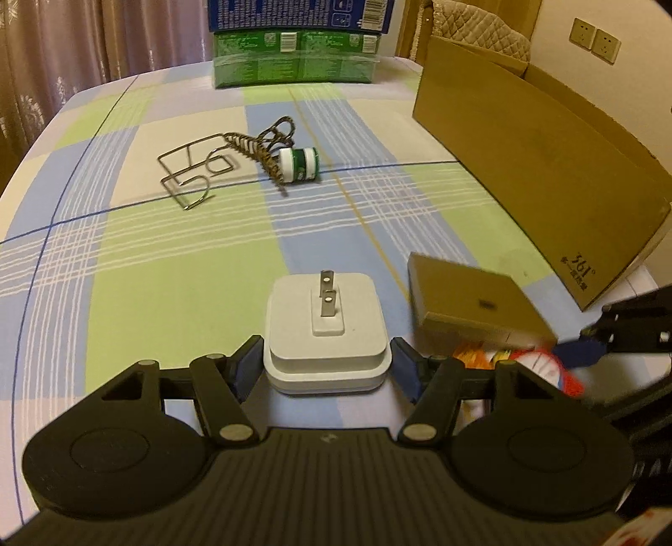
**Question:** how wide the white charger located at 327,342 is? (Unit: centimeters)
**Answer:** 6 cm.

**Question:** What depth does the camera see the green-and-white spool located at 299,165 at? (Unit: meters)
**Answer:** 0.26 m.

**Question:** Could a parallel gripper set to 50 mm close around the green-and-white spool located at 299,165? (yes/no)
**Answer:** Yes.

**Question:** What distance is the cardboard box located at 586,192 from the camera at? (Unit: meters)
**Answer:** 0.19 m.

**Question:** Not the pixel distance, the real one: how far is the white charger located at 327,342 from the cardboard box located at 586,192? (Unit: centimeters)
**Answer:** 24 cm.

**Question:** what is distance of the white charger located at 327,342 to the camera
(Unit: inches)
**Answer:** 5 in.

